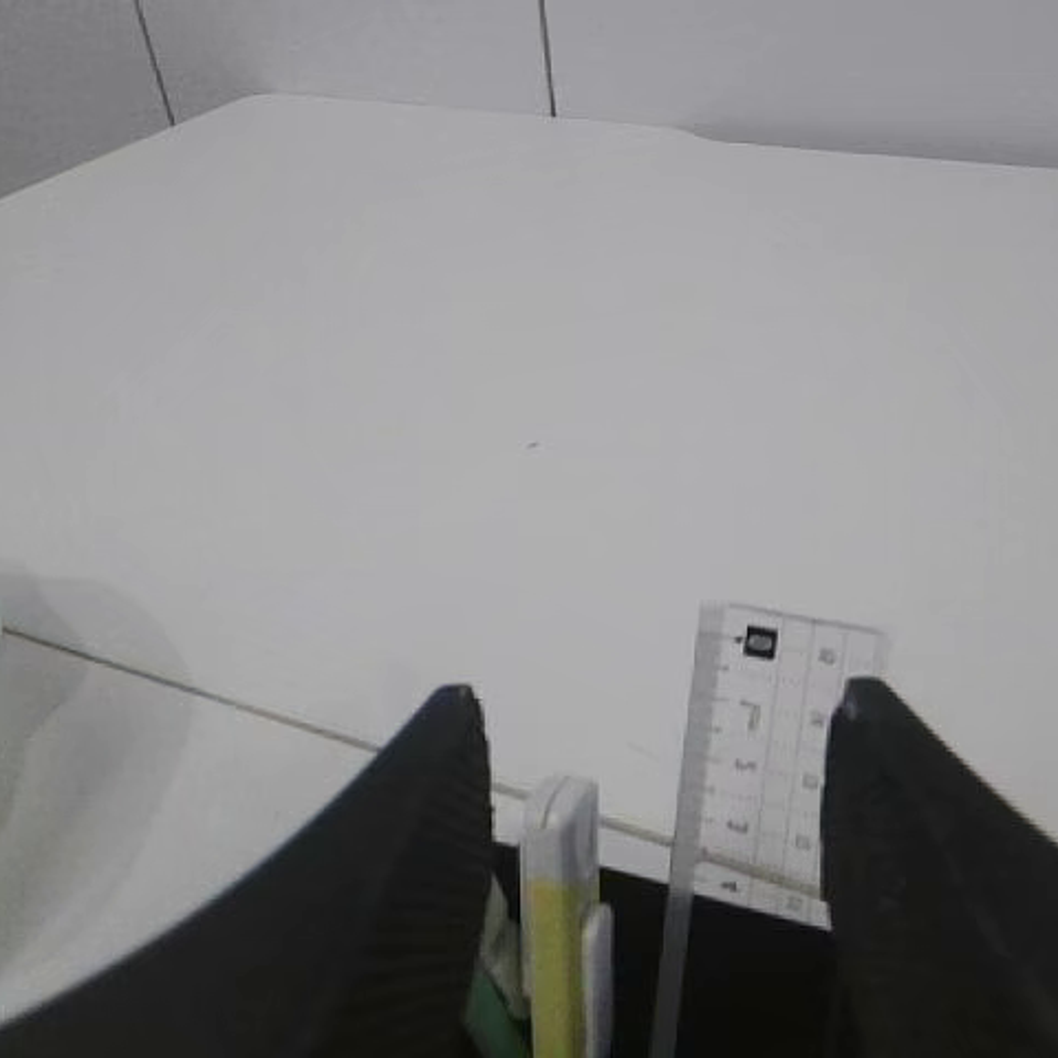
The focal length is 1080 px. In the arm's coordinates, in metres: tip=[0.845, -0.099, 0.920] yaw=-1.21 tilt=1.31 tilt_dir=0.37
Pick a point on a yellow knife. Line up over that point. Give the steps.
Yellow knife: pixel (554, 884)
Going straight down, the gripper lands at: (672, 1046)
Gap right in the picture ≈ -0.017 m
Gap up in the picture ≈ 0.013 m
Picture right, in the arm's axes = (cos(yaw), sin(yaw)) = (cos(-1.21), sin(-1.21)) = (0.353, -0.936)
Picture up, in the arm's axes = (-sin(yaw), cos(yaw)) = (0.936, 0.353)
Move = gap right × picture right + gap up × picture up = -0.017 × (0.353, -0.936) + 0.013 × (0.936, 0.353) = (0.006, 0.021) m
New position = tip + move = (0.845, -0.099) + (0.006, 0.021) = (0.851, -0.078) m
Length of the move = √(0.006² + 0.021²) = 0.022 m
Lined up before the move (within 0.02 m)? 0.022 ≥ 0.02, so no
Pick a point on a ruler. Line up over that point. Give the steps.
Ruler: pixel (768, 761)
Going straight down, the gripper lands at: (672, 1046)
Gap right in the picture ≈ 0.017 m
Gap up in the picture ≈ 0.025 m
Picture right, in the arm's axes = (cos(yaw), sin(yaw)) = (cos(-1.21), sin(-1.21)) = (0.353, -0.936)
Picture up, in the arm's axes = (-sin(yaw), cos(yaw)) = (0.936, 0.353)
Move = gap right × picture right + gap up × picture up = 0.017 × (0.353, -0.936) + 0.025 × (0.936, 0.353) = (0.029, -0.007) m
New position = tip + move = (0.845, -0.099) + (0.029, -0.007) = (0.874, -0.106) m
Length of the move = √(0.029² + (-0.007)²) = 0.030 m
Lined up before the move (within 0.02 m)? 0.030 ≥ 0.02, so no
